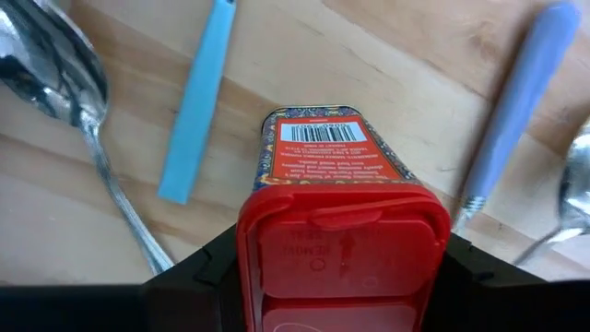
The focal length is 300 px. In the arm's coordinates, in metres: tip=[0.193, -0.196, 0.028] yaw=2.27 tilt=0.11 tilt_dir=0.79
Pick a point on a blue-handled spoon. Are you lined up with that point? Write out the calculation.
Blue-handled spoon: pixel (199, 101)
Spot straight below the gripper: (325, 221)
Gap right in the picture ≈ -0.051 m
Gap up in the picture ≈ 0.036 m
Picture right, in the arm's axes = (cos(yaw), sin(yaw)) = (cos(2.27), sin(2.27)) = (-0.644, 0.765)
Picture up, in the arm's axes = (-sin(yaw), cos(yaw)) = (-0.765, -0.644)
Move = gap right · picture right + gap up · picture up = -0.051 · (-0.644, 0.765) + 0.036 · (-0.765, -0.644) = (0.005, -0.062) m
New position = tip + move = (0.193, -0.196) + (0.005, -0.062) = (0.198, -0.258) m
Distance to move = √(0.005² + (-0.062)²) = 0.062 m
Lined up (within 0.02 m)? 0.062 ≥ 0.02, so no
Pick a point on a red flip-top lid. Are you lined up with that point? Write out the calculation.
Red flip-top lid: pixel (334, 230)
Spot straight below the gripper: (325, 221)
Gap right in the picture ≈ -0.003 m
Gap up in the picture ≈ 0.027 m (measured in the arm's xy plane; from this camera angle, the point appears below the landing spot)
Picture right, in the arm's axes = (cos(yaw), sin(yaw)) = (cos(2.27), sin(2.27)) = (-0.644, 0.765)
Picture up, in the arm's axes = (-sin(yaw), cos(yaw)) = (-0.765, -0.644)
Move = gap right · picture right + gap up · picture up = -0.003 · (-0.644, 0.765) + 0.027 · (-0.765, -0.644) = (-0.019, -0.020) m
New position = tip + move = (0.193, -0.196) + (-0.019, -0.020) = (0.174, -0.216) m
Distance to move = √((-0.019)² + (-0.020)²) = 0.028 m
Lined up (within 0.02 m)? 0.028 ≥ 0.02, so no
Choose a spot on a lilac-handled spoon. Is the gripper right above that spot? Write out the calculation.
Lilac-handled spoon: pixel (516, 101)
Spot straight below the gripper: (325, 221)
Gap right in the picture ≈ 0.084 m
Gap up in the picture ≈ 0.035 m
Picture right, in the arm's axes = (cos(yaw), sin(yaw)) = (cos(2.27), sin(2.27)) = (-0.644, 0.765)
Picture up, in the arm's axes = (-sin(yaw), cos(yaw)) = (-0.765, -0.644)
Move = gap right · picture right + gap up · picture up = 0.084 · (-0.644, 0.765) + 0.035 · (-0.765, -0.644) = (-0.081, 0.042) m
New position = tip + move = (0.193, -0.196) + (-0.081, 0.042) = (0.112, -0.154) m
Distance to move = √((-0.081)² + 0.042²) = 0.091 m
Lined up (within 0.02 m)? 0.091 ≥ 0.02, so no
